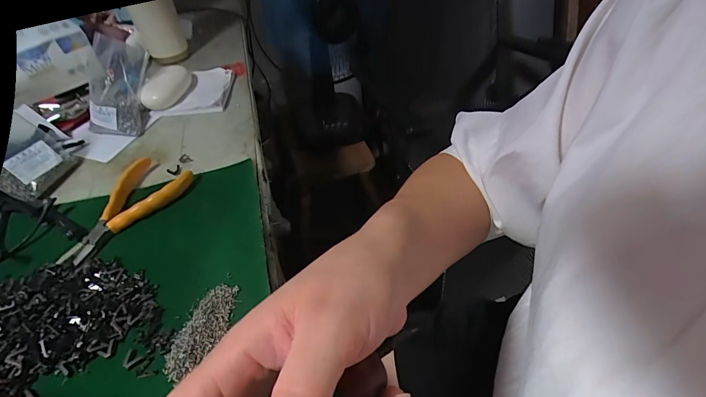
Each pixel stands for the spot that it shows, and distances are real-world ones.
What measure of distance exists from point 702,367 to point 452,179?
0.181m

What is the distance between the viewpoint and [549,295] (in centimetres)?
20.6

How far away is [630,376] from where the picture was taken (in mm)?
165

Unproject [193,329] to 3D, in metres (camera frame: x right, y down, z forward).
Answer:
(-0.128, 0.105, 0.293)

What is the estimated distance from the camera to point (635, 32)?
18.8 cm

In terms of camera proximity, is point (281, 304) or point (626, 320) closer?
point (281, 304)

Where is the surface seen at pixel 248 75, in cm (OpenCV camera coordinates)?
(-17.7, -20.8, 61.7)

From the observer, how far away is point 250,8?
31.81 inches

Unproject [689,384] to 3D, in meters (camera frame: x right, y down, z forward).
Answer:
(0.137, 0.076, 0.148)

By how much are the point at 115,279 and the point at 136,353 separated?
82 mm

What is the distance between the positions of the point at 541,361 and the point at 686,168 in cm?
12.0

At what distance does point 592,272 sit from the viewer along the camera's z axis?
0.185 m

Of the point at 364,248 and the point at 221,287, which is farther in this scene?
the point at 221,287

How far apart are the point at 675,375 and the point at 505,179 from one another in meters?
0.158

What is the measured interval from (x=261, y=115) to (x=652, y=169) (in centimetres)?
91.0

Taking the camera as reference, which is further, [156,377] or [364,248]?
[156,377]

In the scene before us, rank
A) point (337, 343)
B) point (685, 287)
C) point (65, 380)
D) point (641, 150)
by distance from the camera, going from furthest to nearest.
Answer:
point (65, 380) → point (641, 150) → point (685, 287) → point (337, 343)

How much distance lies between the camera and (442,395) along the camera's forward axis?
0.423 meters

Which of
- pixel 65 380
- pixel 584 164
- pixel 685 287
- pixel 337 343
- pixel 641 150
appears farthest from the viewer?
pixel 65 380

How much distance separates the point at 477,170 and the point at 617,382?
0.169m

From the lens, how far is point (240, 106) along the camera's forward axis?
0.542 m

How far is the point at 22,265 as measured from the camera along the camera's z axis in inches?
14.30

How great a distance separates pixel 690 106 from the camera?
165 millimetres
